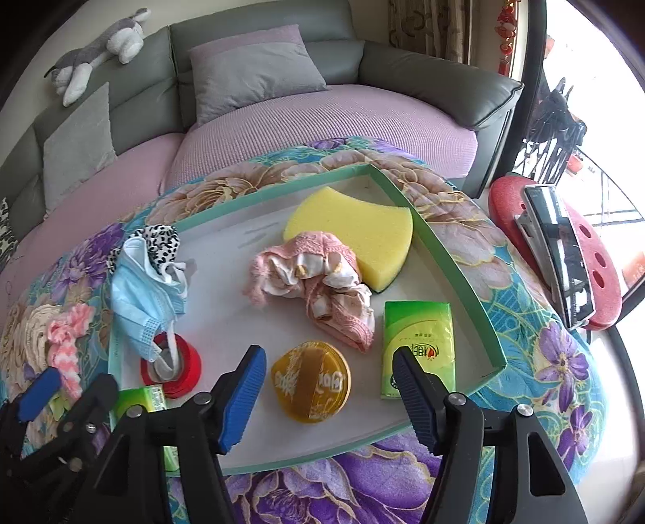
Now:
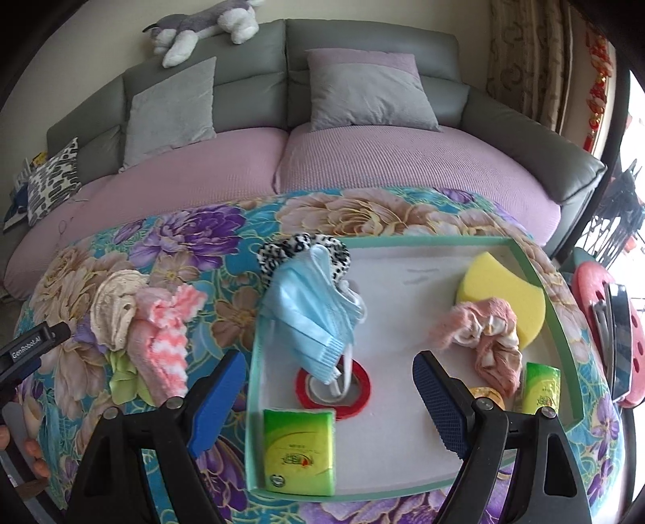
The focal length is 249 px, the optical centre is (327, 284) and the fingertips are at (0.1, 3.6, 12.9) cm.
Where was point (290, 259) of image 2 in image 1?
[119, 257]
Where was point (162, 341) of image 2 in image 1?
[60, 353]
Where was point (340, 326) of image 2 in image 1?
[165, 306]
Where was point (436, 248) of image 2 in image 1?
[275, 201]
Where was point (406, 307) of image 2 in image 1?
[239, 270]
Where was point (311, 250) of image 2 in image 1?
[126, 244]
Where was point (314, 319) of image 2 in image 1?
[136, 304]
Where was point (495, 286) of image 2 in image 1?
[333, 220]
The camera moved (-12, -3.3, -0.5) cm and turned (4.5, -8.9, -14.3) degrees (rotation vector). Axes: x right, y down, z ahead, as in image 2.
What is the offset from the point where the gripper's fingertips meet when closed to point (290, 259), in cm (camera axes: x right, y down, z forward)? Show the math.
In image 1: (119, 257)
Lens distortion: too large to triangulate
Estimated depth ≈ 19.9 cm
Right of the camera = (x - centre x) · depth / focal length = (290 - 327) · 19.9 / 249 = -3.0 cm
Down from the camera = (y - centre y) · depth / focal length = (259 - 284) · 19.9 / 249 = -2.0 cm
From the fingertips = (right, down, depth) - fingertips = (-3.0, -2.0, 19.9) - (0.1, 3.6, 12.9) = (-3.1, -5.6, 7.0) cm
Is that point where the fingertips would close? no
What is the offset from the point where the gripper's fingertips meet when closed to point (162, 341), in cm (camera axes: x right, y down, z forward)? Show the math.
In image 1: (60, 353)
Lens distortion: too large to triangulate
Estimated depth ≈ 17.2 cm
Right of the camera ≈ -13.8 cm
Down from the camera ≈ 4.8 cm
From the fingertips = (right, down, depth) - fingertips = (-13.8, 4.8, 17.2) - (0.1, 3.6, 12.9) = (-13.9, 1.2, 4.3) cm
Is that point where the fingertips would close? no
